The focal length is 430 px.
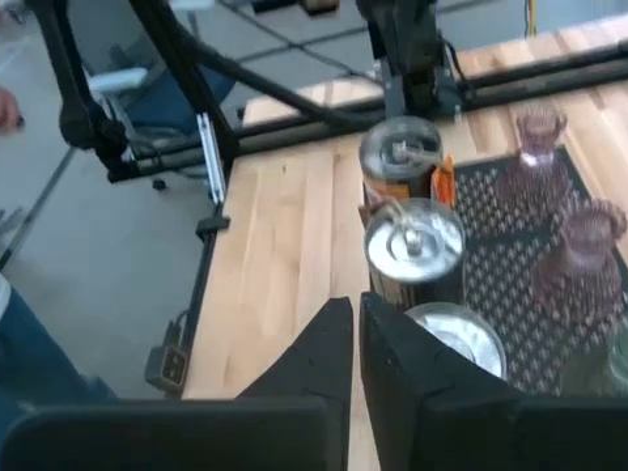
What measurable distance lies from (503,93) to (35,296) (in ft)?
7.289

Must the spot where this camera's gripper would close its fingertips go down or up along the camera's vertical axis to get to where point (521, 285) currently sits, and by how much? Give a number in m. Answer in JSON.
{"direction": "down", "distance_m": 0.025}

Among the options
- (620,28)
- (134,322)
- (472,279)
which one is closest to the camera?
(472,279)

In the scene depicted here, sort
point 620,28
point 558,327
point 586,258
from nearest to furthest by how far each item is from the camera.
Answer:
point 586,258
point 558,327
point 620,28

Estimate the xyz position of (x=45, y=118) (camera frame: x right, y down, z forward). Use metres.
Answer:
(-2.108, -0.918, 3.315)

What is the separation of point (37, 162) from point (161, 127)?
5.309 feet

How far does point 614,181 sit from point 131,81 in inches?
65.50

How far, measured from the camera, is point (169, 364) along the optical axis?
0.535 m

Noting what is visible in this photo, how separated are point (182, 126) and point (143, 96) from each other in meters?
0.386

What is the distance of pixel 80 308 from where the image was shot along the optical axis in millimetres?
1917

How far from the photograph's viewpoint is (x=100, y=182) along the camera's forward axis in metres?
2.514

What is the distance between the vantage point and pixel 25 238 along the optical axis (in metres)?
2.389

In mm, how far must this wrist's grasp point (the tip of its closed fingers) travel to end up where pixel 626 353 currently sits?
218

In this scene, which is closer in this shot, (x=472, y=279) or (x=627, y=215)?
(x=472, y=279)

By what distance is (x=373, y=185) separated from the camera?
1.276ft

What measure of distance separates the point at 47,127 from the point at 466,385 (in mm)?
3838

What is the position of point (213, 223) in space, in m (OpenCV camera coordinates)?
(-0.170, -0.021, 0.724)

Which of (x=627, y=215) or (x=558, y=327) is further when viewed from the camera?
(x=627, y=215)

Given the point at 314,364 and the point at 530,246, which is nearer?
the point at 314,364

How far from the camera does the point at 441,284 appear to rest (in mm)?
308

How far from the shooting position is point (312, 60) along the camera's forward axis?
253.5 centimetres

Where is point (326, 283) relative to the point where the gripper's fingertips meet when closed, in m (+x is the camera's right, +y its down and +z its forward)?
(0.006, 0.047, 0.484)

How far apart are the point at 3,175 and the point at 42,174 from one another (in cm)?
39.1

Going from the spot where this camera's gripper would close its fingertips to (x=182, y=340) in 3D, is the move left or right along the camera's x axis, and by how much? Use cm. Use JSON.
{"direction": "left", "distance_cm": 19.5}

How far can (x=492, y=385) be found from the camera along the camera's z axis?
0.062 metres

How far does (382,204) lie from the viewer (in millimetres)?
368

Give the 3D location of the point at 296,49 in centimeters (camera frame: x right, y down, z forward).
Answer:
(-11.0, -116.1, 264.4)
